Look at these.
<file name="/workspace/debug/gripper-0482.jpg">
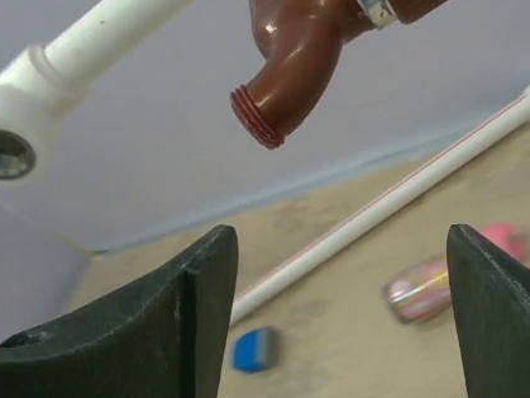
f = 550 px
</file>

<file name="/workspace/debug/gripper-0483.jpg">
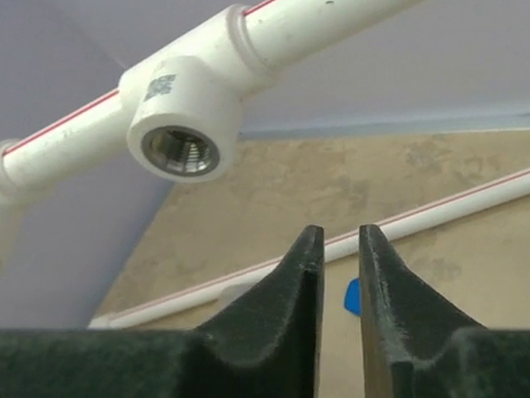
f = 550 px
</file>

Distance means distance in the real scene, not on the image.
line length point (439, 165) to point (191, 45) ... 48 centimetres
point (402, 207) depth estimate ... 63 centimetres
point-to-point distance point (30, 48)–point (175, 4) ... 26 centimetres
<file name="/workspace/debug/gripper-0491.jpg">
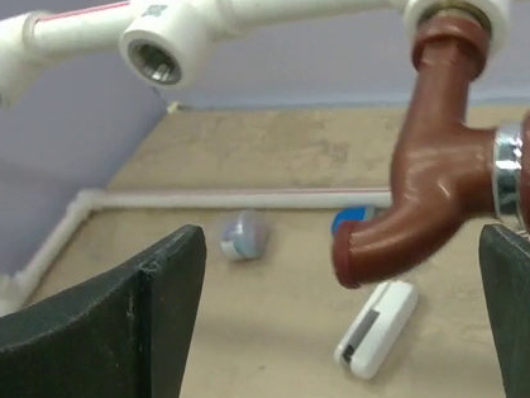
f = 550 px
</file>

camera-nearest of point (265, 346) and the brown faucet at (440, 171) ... the brown faucet at (440, 171)
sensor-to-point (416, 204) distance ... 15 centimetres
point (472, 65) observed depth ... 18 centimetres
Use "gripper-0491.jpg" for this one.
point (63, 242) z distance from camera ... 90 centimetres
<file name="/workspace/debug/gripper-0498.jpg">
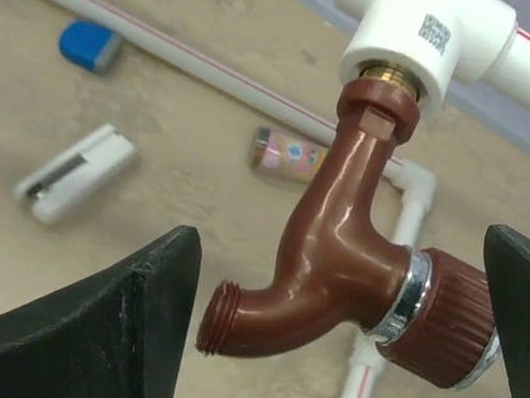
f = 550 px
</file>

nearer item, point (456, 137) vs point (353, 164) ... point (353, 164)
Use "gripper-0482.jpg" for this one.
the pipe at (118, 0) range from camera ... 26 centimetres
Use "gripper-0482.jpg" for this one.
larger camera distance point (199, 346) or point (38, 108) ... point (38, 108)
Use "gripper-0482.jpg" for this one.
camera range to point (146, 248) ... 97 centimetres
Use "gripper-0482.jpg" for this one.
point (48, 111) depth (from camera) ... 28 centimetres
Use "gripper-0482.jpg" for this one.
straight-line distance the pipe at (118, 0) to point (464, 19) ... 39 centimetres
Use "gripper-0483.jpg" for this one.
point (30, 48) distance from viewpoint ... 88 centimetres
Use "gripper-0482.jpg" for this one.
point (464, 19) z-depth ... 53 centimetres
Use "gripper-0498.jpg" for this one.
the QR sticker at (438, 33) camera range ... 17 centimetres
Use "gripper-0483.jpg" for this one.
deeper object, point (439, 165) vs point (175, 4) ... point (175, 4)
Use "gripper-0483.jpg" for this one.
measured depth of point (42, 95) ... 89 centimetres
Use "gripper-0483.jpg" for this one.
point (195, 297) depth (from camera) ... 76 centimetres
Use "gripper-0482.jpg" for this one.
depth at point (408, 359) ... 50 centimetres
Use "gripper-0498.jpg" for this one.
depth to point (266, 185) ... 58 centimetres
